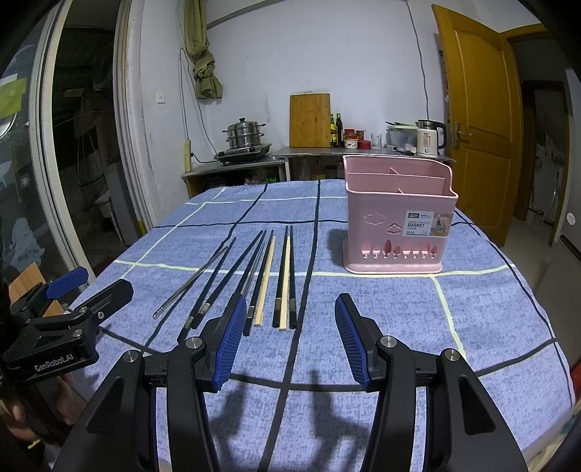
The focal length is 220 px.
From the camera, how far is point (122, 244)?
1946 mm

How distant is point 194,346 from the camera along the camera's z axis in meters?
0.073

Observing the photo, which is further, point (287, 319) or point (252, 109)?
point (252, 109)

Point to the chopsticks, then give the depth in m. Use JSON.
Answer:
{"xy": [253, 276], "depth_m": 0.299}

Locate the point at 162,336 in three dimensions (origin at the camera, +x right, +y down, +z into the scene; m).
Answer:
(-0.144, 0.106, 0.211)

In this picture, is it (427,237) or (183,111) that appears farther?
(183,111)

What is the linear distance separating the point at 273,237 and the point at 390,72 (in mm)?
1729

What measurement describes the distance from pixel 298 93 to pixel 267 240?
1.566m

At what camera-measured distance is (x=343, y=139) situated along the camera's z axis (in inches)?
59.00

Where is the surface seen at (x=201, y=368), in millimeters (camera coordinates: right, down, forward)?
(-31, 44, 66)

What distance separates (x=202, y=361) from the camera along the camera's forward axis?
0.069 meters

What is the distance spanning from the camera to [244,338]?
20.8 centimetres

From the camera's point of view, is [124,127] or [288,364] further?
[124,127]

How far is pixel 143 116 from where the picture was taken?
3.140 ft

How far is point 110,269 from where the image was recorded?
0.341 m

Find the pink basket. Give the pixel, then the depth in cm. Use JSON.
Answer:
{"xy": [397, 221], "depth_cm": 24.1}

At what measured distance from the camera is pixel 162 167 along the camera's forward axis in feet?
3.918

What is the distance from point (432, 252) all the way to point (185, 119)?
169.8cm

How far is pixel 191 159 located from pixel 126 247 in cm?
121.7
